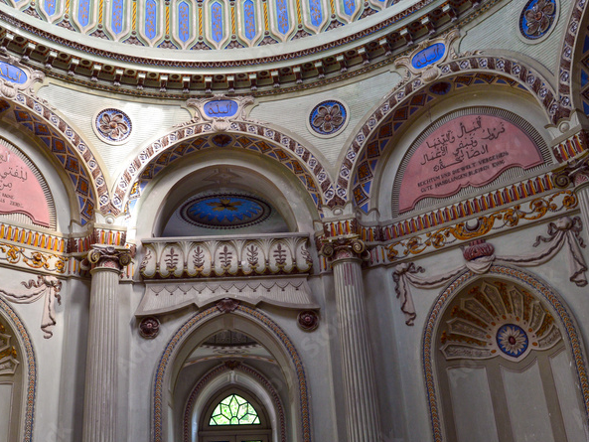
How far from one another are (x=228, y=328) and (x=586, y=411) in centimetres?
657

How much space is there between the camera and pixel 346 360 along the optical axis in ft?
40.7

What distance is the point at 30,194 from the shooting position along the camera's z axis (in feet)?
42.4

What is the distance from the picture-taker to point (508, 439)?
39.3ft

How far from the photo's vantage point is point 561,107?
11.4m

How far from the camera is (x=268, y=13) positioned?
1554cm

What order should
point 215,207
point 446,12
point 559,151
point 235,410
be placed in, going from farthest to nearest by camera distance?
point 235,410
point 215,207
point 446,12
point 559,151

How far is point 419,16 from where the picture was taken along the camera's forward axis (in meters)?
13.7

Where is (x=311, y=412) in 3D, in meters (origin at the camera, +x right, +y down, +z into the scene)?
(0.29, 3.59, 12.70)

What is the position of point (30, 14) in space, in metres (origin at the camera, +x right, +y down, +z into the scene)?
(-5.67, -4.44, 13.47)

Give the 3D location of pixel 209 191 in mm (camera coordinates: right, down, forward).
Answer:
(-2070, -719, 15758)

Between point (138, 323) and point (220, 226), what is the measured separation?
541 cm

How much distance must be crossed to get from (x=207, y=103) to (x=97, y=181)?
312 cm

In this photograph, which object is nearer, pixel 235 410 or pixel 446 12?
pixel 446 12

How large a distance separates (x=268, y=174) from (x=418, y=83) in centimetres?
374

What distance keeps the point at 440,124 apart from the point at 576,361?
5193mm

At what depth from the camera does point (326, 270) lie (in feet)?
44.7

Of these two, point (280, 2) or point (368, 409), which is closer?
point (368, 409)

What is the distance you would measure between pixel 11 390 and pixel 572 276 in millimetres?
10033

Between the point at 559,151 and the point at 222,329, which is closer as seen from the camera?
the point at 559,151

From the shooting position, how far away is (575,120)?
11234 millimetres

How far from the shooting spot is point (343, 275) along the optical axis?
1315 centimetres

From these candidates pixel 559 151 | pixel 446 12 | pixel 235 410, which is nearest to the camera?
pixel 559 151
